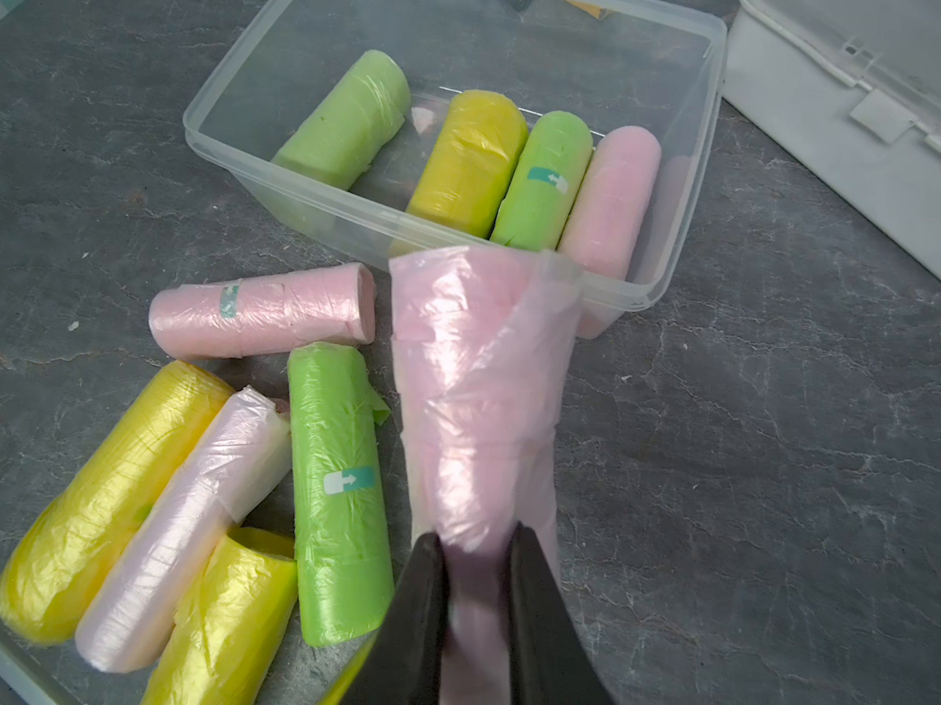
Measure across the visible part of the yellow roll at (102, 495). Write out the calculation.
True span: about 4.2 cm
Edges: (75, 477), (142, 522)
Apparent span = sqrt((142 - 75)^2 + (522 - 477)^2) = 81 px
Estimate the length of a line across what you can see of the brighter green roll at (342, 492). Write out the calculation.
True span: about 4.6 cm
Edges: (294, 495), (382, 491)
Apparent span = sqrt((382 - 294)^2 + (495 - 491)^2) = 88 px
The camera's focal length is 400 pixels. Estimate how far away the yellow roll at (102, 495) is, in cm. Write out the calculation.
Depth = focal length * true span / apparent span = 400 * 4.2 / 81 = 20.7 cm
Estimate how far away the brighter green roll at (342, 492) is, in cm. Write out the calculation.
Depth = focal length * true span / apparent span = 400 * 4.6 / 88 = 20.9 cm
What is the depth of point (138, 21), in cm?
42.4
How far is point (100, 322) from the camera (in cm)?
30.6
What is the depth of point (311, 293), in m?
0.252
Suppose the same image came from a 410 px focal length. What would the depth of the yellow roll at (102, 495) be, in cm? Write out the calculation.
Depth = focal length * true span / apparent span = 410 * 4.2 / 81 = 21.3 cm
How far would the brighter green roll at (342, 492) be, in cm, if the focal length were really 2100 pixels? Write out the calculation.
Depth = focal length * true span / apparent span = 2100 * 4.6 / 88 = 109.8 cm
